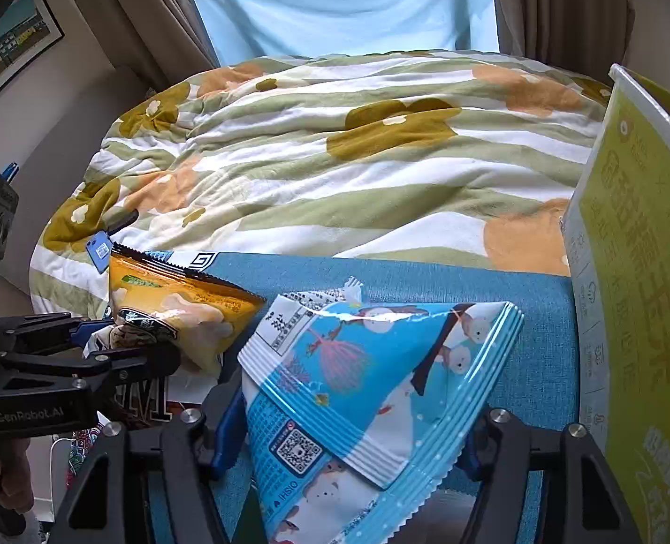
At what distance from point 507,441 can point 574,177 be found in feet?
1.701

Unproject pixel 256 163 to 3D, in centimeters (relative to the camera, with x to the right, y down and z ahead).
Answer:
(-16.5, -22.8, 56.0)

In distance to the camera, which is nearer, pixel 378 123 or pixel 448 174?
pixel 448 174

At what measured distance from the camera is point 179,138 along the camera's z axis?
756 millimetres

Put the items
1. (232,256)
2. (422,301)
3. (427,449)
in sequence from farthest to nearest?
(232,256) → (422,301) → (427,449)

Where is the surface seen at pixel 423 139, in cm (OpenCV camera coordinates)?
(15.3, -23.3, 44.9)

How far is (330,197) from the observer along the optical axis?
440 millimetres

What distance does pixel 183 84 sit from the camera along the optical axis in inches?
29.91

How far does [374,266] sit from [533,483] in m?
0.167

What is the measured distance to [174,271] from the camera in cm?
14.9

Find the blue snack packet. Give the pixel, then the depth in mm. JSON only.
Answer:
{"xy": [370, 387], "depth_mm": 77}

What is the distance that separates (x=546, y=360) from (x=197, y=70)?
4.574 feet

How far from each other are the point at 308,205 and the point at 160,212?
413mm

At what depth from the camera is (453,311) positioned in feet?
0.265

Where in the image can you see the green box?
(647,293)

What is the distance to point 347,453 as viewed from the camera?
0.225 ft

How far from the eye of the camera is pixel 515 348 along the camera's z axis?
0.128 meters

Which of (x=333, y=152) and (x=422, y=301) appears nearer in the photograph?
(x=422, y=301)

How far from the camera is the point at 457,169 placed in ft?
1.262
